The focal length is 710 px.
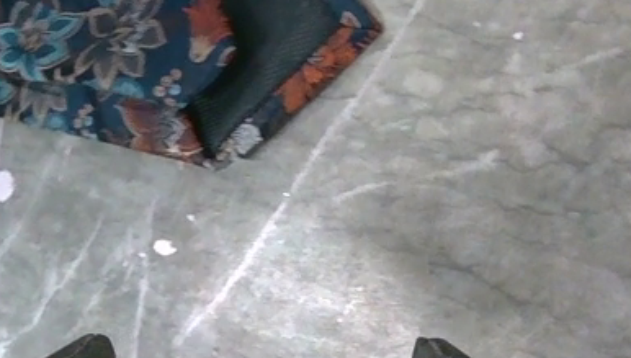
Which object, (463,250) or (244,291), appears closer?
(463,250)

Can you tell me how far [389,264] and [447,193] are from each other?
0.03 meters

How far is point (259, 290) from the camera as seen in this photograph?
213 mm

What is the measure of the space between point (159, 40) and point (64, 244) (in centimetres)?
9.3

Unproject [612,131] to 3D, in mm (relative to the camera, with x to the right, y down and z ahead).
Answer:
(67, -10, 166)

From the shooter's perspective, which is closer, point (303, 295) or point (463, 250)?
point (463, 250)

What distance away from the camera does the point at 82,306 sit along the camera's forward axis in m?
0.25

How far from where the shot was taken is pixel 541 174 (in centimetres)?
17.4

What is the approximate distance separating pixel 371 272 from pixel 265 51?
67 millimetres

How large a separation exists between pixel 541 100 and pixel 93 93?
0.13m

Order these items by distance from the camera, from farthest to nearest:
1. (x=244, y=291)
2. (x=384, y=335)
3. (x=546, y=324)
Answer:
1. (x=244, y=291)
2. (x=384, y=335)
3. (x=546, y=324)

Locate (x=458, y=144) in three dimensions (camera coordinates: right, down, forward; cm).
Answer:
(3.6, -0.8, 18.3)

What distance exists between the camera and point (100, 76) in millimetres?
206

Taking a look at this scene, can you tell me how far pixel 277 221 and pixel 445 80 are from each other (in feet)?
0.20

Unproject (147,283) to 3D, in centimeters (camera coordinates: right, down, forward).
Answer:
(-5.6, 3.5, 23.3)

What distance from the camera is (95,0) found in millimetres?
217

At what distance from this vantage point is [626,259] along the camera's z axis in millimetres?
165

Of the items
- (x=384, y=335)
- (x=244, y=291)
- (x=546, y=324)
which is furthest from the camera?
(x=244, y=291)

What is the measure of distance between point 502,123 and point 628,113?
28mm

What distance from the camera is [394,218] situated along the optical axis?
0.628 feet

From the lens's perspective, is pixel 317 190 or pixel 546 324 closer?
pixel 546 324

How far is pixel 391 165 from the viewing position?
0.627 feet

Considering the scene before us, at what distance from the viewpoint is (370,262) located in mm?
195
